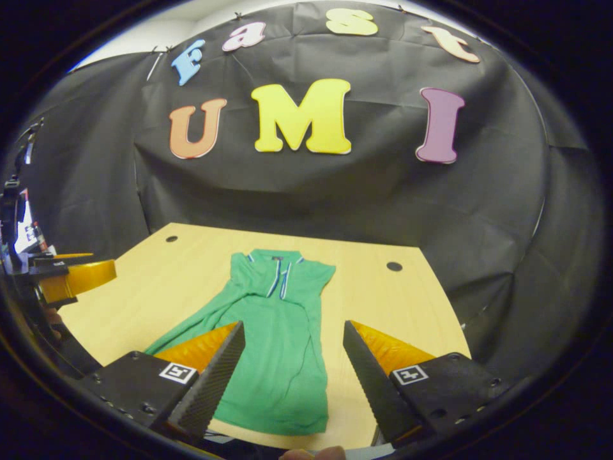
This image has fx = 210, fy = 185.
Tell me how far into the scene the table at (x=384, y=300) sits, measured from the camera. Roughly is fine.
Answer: 18 inches, roughly.
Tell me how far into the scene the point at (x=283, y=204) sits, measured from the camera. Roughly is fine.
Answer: 30 inches, roughly.
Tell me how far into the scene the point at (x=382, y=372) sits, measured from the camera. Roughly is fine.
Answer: 3 inches, roughly.
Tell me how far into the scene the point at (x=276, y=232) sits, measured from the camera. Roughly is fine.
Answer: 33 inches, roughly.
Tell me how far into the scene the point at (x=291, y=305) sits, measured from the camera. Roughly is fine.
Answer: 17 inches, roughly.
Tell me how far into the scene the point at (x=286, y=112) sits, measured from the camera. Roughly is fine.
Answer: 23 inches, roughly.
